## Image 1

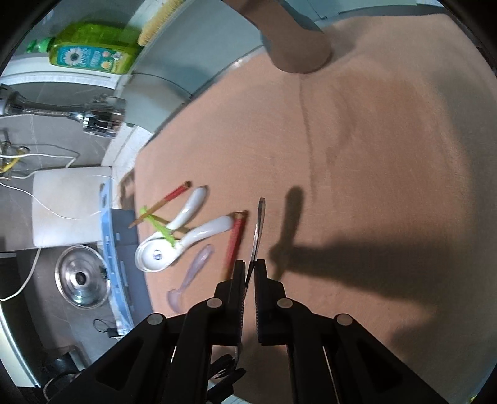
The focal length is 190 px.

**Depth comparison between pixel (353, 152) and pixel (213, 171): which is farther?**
pixel (213, 171)

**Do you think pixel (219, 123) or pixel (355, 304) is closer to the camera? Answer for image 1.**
pixel (355, 304)

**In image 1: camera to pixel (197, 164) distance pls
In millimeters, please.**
182 mm

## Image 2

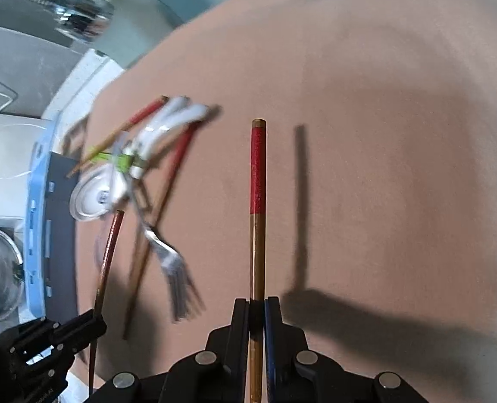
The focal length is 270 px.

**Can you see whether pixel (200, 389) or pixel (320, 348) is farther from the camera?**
pixel (320, 348)

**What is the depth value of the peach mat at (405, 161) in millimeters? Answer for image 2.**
109 mm

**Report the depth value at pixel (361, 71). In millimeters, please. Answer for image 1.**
81 mm

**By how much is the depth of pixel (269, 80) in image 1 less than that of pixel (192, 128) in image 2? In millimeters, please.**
64 mm

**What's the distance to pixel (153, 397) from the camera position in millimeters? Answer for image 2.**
57 mm

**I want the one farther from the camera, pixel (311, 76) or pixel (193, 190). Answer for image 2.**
pixel (193, 190)

